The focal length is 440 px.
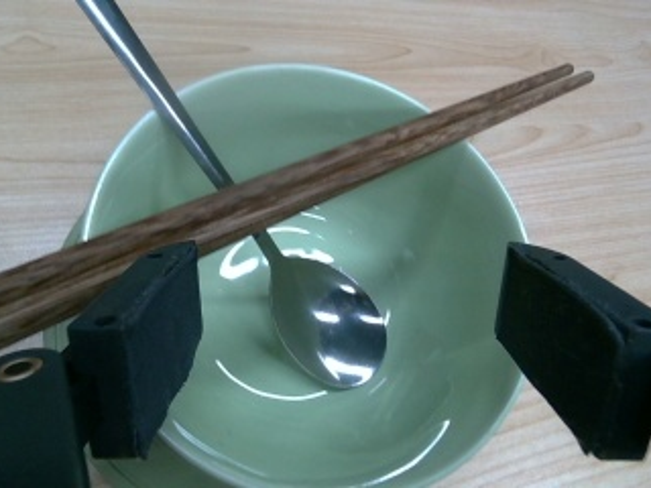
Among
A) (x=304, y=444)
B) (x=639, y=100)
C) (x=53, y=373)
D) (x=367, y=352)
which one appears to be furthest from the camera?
(x=639, y=100)

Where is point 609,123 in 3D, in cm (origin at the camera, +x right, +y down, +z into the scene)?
(18.1, -7.8, 28.8)

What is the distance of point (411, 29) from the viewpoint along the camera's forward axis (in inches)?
10.83

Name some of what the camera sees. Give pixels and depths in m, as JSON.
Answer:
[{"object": "metal spoon", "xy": [324, 314], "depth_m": 0.140}]

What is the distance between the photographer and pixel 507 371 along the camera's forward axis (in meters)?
0.115

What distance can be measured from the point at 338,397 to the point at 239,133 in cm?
9.5

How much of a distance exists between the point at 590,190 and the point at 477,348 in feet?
0.571

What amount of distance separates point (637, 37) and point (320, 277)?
1.164 ft

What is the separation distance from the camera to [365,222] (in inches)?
6.82

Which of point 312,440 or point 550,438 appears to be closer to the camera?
point 312,440

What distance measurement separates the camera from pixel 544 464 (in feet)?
0.589

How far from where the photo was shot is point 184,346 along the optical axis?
3.29 inches

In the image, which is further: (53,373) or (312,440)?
(312,440)

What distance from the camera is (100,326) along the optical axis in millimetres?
63

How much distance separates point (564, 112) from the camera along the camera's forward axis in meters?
0.280

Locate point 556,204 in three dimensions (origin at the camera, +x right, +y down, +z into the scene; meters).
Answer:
(0.125, -0.022, 0.244)

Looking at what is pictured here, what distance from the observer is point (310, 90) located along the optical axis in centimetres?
14.3

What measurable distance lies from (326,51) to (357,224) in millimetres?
124
